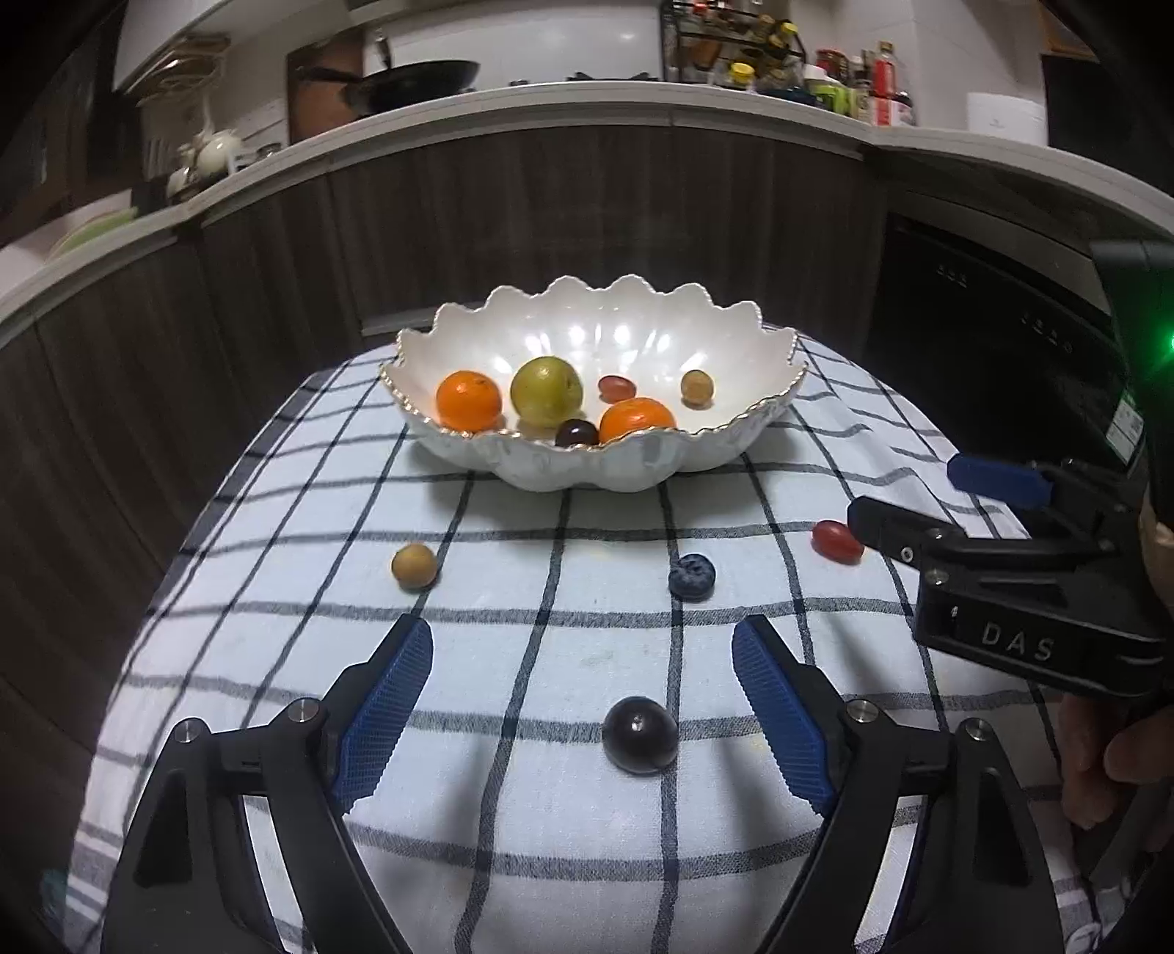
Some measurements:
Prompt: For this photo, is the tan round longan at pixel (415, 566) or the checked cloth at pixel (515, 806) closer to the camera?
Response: The checked cloth

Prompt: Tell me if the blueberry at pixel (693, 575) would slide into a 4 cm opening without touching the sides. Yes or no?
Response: Yes

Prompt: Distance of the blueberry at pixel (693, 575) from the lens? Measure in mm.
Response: 197 mm

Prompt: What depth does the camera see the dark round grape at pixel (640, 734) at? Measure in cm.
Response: 13.3 cm

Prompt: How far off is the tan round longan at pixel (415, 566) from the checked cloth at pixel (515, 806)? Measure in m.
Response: 0.120 m

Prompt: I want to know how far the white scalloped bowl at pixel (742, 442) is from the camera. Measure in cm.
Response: 22.5 cm

